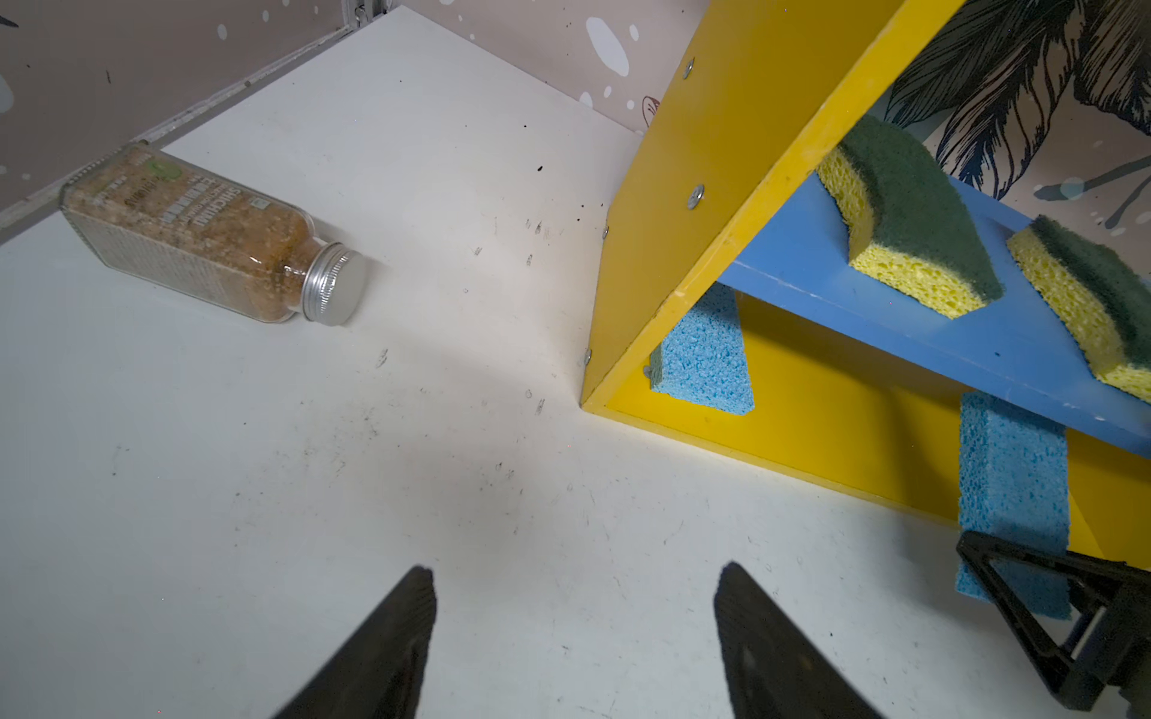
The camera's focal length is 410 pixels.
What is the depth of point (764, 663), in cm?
7.2
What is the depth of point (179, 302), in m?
0.220
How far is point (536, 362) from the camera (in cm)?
27.6
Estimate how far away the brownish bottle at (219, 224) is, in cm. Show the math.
Real span ≈ 5.9 cm
Edge pixels: (190, 295), (236, 183)
Span in pixels = √((236 − 190)² + (295 − 183)²) = 121 px
Depth = focal length × real span ÷ span in pixels = 410 × 5.9 ÷ 121 = 20.0 cm
